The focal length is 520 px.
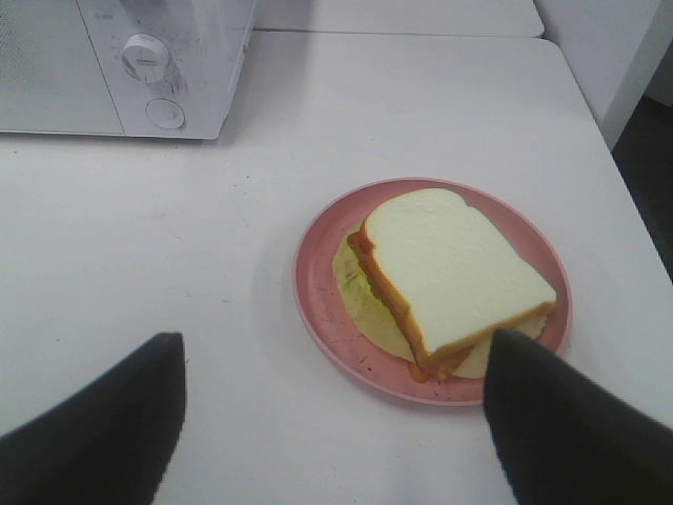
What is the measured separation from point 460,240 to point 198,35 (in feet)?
0.89

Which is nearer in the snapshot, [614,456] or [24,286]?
[614,456]

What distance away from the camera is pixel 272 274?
1.427 feet

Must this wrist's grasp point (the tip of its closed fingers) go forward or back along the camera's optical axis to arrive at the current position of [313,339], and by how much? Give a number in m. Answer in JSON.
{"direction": "forward", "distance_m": 0.254}

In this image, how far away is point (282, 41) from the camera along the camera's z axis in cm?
67.8

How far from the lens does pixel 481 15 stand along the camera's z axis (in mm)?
730

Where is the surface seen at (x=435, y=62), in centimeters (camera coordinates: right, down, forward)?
(12.3, -20.9, 65.2)

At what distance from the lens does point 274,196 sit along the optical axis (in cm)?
49.4

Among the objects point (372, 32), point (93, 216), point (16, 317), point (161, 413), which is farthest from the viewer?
point (372, 32)

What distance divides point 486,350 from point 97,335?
0.932ft

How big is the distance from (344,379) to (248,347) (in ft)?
0.25

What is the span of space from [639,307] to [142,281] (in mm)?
399

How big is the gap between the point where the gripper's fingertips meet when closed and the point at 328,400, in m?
0.26

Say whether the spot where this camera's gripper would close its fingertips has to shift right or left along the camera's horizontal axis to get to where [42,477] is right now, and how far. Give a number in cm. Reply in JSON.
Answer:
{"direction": "left", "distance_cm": 3.6}

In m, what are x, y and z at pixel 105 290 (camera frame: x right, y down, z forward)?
(-0.184, 0.047, 0.422)

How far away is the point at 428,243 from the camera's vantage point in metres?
0.39

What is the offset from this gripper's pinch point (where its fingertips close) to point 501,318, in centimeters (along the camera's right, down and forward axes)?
(11.0, 2.7, 23.2)

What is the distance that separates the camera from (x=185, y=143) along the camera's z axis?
1.777ft

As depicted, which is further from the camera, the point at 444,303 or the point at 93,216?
the point at 93,216

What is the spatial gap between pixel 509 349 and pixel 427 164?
17.12 inches

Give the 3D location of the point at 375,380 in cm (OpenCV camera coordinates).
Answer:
(2.8, 10.4, 36.7)

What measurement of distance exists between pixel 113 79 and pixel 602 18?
51.2cm

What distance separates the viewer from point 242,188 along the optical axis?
1.642ft

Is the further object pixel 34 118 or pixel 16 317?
pixel 34 118

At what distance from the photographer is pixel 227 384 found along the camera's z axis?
37.1 centimetres

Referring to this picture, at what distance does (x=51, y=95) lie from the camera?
1.606ft

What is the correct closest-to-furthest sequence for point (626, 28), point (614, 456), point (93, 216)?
point (614, 456), point (93, 216), point (626, 28)
